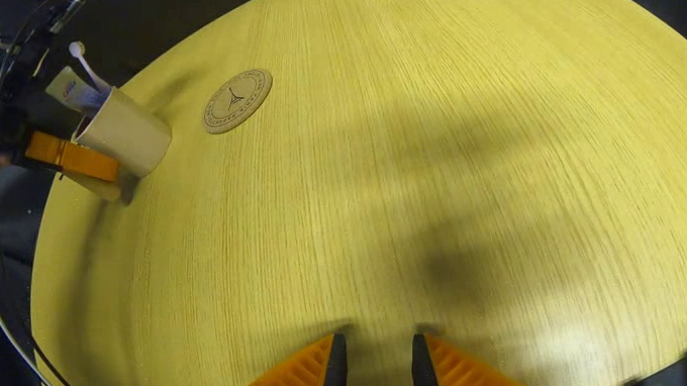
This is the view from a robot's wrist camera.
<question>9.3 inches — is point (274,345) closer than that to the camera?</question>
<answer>Yep</answer>
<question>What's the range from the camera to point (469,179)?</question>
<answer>Approximately 17.8 centimetres</answer>
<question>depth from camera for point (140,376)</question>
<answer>Approximately 20.7 centimetres</answer>
